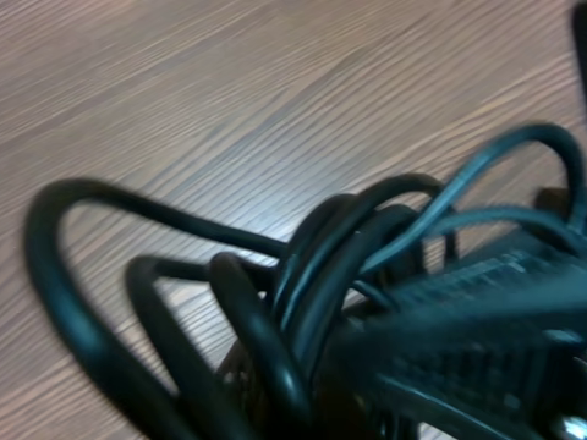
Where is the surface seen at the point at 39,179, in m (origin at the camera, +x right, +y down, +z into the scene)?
(-0.237, -0.038, 0.365)

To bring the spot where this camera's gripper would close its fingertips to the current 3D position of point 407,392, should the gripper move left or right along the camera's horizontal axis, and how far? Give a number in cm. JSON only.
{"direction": "right", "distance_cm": 3.3}

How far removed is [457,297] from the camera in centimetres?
10.4

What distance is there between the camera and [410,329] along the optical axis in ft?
0.33

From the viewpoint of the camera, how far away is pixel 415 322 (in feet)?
0.33

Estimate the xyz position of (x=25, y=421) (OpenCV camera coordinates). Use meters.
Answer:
(-0.213, 0.160, 0.309)

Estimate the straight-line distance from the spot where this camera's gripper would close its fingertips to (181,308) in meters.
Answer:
0.27

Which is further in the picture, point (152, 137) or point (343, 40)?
point (343, 40)

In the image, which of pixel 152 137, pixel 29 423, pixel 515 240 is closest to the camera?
pixel 515 240

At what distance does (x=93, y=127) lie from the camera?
38.3 cm

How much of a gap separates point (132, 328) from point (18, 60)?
299 millimetres

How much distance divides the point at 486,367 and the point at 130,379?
3.53 inches

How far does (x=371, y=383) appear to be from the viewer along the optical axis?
108mm

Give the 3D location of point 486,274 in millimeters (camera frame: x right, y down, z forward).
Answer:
(53, 15, 110)

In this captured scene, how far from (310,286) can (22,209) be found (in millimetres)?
363

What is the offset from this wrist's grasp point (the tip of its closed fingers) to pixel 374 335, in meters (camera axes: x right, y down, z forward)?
(0.023, -0.004, 0.008)

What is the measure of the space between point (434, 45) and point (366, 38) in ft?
0.25

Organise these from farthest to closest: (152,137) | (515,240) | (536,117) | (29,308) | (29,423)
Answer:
(536,117) → (152,137) → (29,308) → (29,423) → (515,240)

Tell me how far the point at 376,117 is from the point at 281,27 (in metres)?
0.14

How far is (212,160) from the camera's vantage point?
381 mm

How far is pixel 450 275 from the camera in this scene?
0.11 metres

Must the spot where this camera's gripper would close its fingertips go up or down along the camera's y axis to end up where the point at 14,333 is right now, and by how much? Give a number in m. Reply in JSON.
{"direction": "down", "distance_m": 0.061}

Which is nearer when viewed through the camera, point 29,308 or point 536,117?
point 29,308

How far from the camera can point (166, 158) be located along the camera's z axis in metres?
0.38

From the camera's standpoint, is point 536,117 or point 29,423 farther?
point 536,117

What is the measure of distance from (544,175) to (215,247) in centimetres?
33.2

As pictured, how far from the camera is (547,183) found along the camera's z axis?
39.5cm
